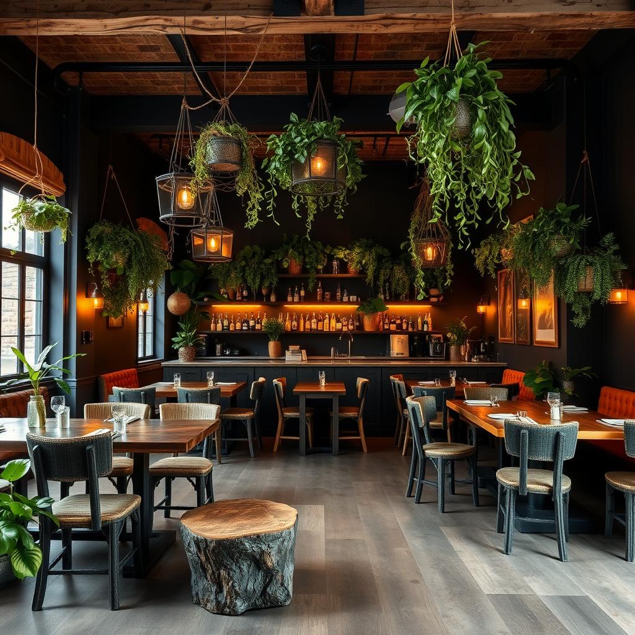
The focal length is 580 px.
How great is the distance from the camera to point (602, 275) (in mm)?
5422

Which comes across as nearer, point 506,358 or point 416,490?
point 416,490

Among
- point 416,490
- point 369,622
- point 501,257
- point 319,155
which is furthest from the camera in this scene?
point 501,257

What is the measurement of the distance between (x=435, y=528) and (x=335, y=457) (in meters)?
2.65

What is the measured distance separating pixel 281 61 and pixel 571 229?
138 inches

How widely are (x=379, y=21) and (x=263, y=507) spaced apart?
3648 millimetres

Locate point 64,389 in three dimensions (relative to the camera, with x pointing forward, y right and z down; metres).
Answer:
(5.95, -2.60, 0.74)

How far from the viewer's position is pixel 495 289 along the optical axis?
9.14 metres

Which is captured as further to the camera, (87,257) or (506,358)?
(506,358)

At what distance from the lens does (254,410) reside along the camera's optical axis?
7246 millimetres

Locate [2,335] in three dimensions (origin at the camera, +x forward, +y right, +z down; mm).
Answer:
(5766, -3141, 176)

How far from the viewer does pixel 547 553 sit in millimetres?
3947

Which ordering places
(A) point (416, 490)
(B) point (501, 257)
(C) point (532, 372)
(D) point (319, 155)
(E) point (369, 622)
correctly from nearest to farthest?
(E) point (369, 622) → (D) point (319, 155) → (A) point (416, 490) → (C) point (532, 372) → (B) point (501, 257)

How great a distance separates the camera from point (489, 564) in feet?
12.3

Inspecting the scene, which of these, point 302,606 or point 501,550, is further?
point 501,550

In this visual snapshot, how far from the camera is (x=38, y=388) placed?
3.98 meters

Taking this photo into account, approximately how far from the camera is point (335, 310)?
999 cm

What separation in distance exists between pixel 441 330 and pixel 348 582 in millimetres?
6818

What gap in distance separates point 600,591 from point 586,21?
4.13 meters

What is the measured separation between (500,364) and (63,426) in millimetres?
6371

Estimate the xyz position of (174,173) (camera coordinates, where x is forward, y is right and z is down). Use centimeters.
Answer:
(450, -111, -112)

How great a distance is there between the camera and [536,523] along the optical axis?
4371 millimetres

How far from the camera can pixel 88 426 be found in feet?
13.2
